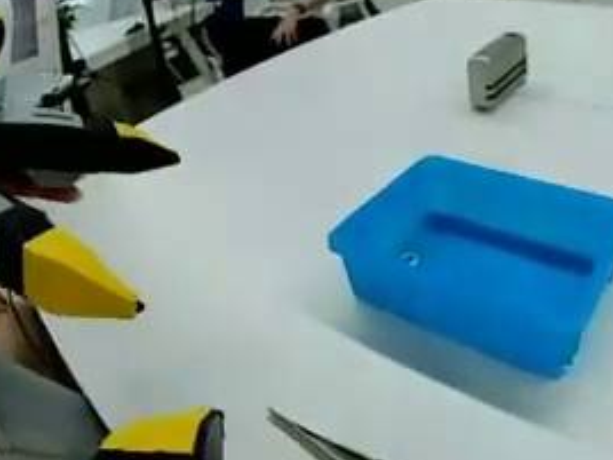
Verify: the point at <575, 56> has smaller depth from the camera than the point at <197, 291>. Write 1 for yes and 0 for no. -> 0
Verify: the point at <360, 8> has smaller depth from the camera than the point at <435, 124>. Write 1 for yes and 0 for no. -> 0
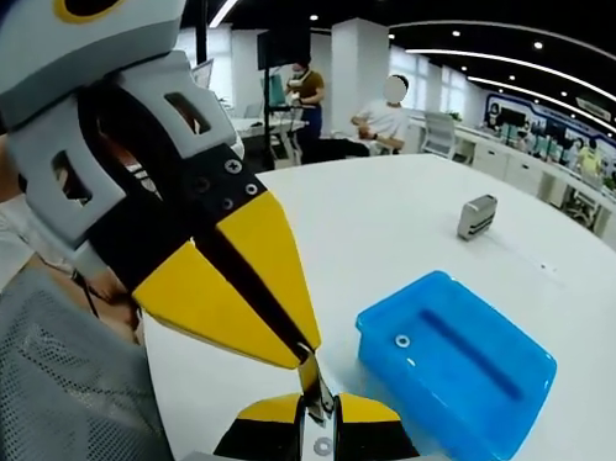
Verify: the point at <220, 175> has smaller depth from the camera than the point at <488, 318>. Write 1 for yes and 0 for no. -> 1
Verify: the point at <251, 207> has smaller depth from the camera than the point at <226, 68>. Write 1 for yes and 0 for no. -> 1
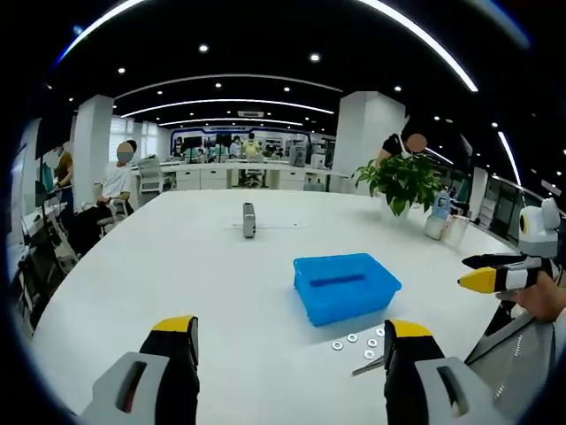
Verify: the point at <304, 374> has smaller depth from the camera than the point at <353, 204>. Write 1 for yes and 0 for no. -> 1
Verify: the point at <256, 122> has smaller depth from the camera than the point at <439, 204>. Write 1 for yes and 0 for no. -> 0
